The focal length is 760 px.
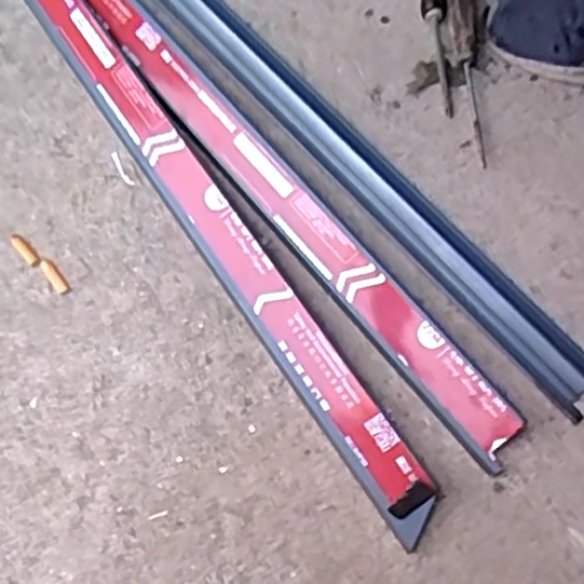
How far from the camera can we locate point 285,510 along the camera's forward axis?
563 mm

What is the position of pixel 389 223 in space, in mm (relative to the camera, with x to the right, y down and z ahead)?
(81, -56, 641)

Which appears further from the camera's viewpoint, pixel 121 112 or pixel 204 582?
pixel 121 112

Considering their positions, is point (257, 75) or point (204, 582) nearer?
point (204, 582)

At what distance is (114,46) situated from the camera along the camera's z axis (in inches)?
26.67

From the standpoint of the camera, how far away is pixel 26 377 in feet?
1.96

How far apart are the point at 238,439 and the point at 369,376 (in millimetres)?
115

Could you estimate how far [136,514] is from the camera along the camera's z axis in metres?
0.56

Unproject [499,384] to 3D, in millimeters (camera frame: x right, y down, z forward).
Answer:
(160, 72, 594)

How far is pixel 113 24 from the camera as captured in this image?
2.301ft

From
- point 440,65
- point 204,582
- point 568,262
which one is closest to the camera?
point 204,582

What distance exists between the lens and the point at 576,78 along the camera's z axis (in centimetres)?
67.9

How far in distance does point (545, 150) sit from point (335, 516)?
353mm

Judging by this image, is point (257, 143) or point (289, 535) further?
point (257, 143)

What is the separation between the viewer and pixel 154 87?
67.1 centimetres

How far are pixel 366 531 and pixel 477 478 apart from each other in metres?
0.09

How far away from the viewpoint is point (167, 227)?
0.64 m

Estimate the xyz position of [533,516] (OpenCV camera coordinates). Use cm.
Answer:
(17.6, 16.4, 55.6)

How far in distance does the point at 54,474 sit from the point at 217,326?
170 millimetres

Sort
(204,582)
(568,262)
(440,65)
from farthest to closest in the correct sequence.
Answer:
(440,65) → (568,262) → (204,582)

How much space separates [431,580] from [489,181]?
32.5cm

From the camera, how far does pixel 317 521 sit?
55.9 cm

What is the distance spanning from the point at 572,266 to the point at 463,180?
0.11 metres
